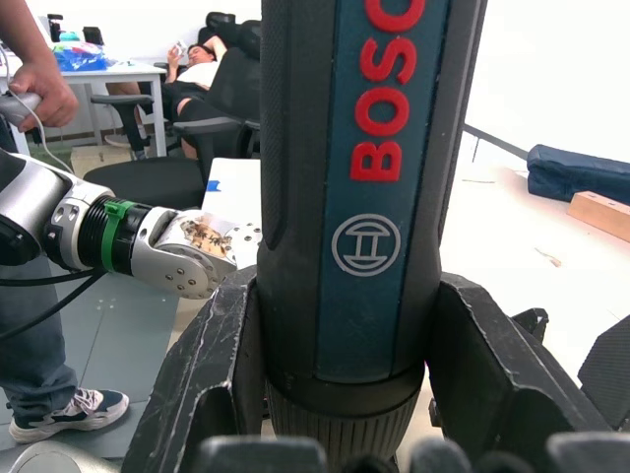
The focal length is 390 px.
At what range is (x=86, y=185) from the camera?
283mm

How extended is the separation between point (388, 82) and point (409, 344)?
49mm

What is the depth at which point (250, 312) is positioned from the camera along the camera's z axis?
73 mm

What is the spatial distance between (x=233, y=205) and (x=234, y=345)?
474 millimetres

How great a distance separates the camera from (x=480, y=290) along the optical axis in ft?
0.24

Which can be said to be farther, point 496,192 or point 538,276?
point 496,192

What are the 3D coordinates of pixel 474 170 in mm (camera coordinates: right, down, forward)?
(301, -124, 729)

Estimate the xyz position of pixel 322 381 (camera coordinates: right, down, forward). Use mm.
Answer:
(1, 29, 76)

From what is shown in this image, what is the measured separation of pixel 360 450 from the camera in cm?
8.3

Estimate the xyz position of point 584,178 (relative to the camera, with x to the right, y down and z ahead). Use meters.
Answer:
(0.419, -0.090, 0.598)

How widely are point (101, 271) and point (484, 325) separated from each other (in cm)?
29.8

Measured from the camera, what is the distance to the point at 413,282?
0.07m

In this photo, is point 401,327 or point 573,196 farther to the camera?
point 573,196

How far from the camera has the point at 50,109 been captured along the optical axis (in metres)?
0.59

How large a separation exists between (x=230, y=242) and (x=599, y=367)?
8.73 inches

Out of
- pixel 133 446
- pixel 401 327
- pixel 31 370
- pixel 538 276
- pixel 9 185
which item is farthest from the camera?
pixel 31 370

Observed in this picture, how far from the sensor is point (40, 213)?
0.833ft

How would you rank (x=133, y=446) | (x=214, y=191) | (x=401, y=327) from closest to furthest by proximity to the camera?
1. (x=133, y=446)
2. (x=401, y=327)
3. (x=214, y=191)

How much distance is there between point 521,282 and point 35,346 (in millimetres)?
894

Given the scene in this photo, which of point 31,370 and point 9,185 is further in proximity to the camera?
point 31,370

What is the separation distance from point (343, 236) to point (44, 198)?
27.1cm

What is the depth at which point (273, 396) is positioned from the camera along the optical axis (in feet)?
0.28

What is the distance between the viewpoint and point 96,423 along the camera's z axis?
0.93 m
